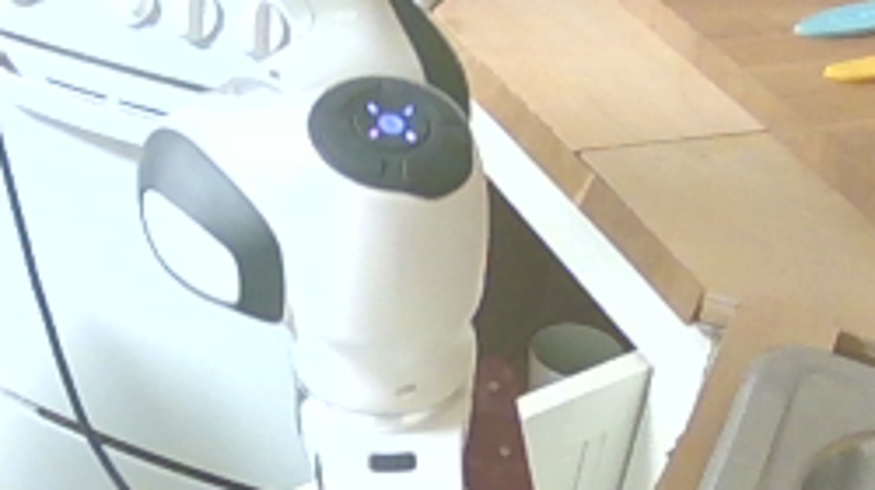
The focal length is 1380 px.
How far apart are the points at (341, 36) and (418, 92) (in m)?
0.104
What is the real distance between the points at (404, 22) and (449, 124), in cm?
12.4
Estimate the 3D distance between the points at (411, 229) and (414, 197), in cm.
1.3
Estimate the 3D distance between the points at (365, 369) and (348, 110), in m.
0.116
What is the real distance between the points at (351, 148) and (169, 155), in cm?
10.3
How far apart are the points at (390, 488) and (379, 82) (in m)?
0.179
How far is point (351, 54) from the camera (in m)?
0.654
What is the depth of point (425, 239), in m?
0.556
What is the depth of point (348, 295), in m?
0.580
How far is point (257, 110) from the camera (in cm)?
60.6
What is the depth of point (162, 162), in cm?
62.2
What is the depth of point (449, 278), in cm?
57.5
